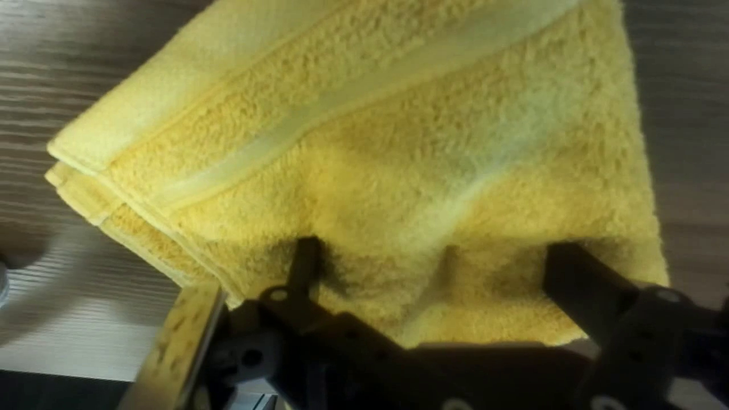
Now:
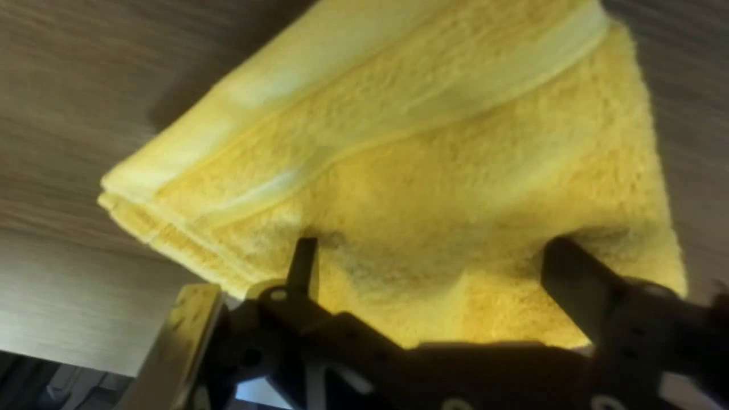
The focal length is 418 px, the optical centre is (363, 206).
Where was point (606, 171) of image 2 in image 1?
moved
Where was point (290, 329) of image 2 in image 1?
on the gripper
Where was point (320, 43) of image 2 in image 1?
out of view
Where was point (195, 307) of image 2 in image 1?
on the gripper
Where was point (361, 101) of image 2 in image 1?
moved
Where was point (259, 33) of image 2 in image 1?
out of view
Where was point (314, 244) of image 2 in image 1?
moved
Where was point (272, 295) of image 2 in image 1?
on the gripper
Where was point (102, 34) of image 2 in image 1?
out of view
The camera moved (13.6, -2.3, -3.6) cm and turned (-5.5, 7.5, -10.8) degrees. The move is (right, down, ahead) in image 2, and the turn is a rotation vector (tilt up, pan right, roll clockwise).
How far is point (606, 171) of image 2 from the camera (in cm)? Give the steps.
Same point in image 1: it moved, so can't triangulate
Depth ≈ 12.8 cm
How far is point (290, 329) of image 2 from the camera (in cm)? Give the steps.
Same point in image 1: it moves with the camera, so can't triangulate
Depth ≈ 10.2 cm
